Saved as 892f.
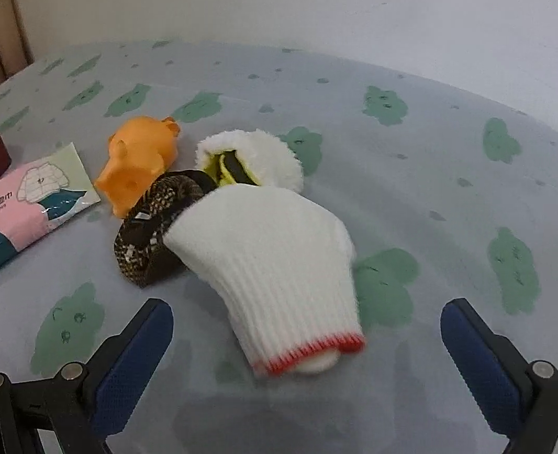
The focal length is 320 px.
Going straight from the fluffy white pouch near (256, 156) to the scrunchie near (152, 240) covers 8 centimetres.
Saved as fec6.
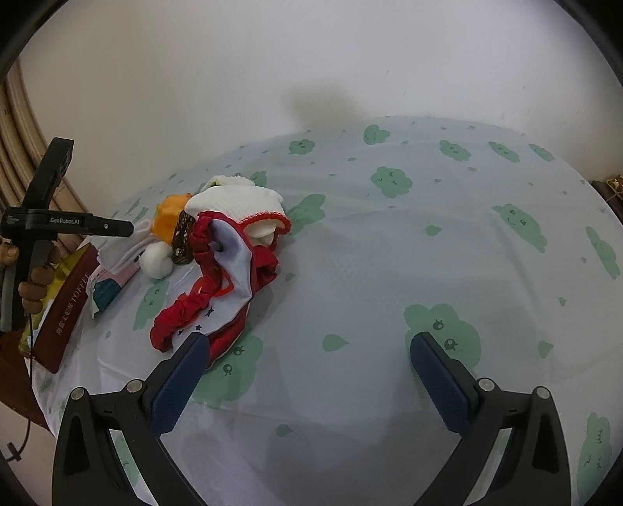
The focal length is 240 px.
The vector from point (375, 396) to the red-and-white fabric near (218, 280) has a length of 13 centimetres.
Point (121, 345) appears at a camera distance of 18 centimetres.
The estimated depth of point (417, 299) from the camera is 14 centimetres.
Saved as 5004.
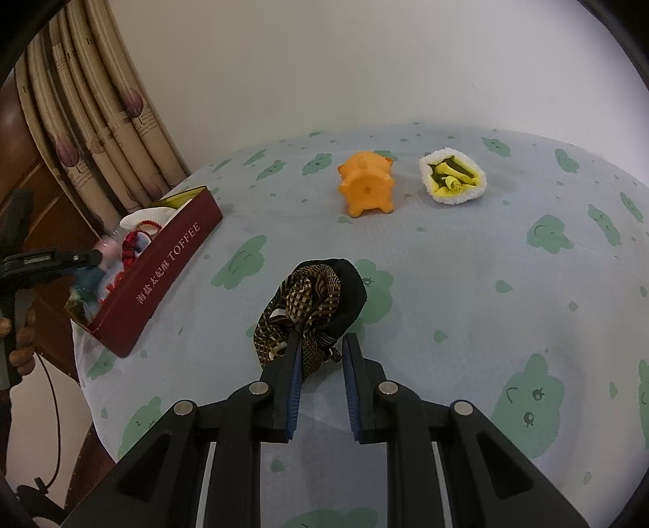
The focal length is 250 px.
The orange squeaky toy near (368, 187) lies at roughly 21 centimetres from the camera.
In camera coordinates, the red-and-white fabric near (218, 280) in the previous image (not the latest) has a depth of 17 centimetres.
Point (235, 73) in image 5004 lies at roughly 42 centimetres from the camera.
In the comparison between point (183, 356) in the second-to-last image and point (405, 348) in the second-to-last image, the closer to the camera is point (183, 356) in the second-to-last image.
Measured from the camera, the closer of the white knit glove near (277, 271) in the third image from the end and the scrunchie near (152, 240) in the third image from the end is the white knit glove.
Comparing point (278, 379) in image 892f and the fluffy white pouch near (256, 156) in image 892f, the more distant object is the fluffy white pouch near (256, 156) in image 892f.
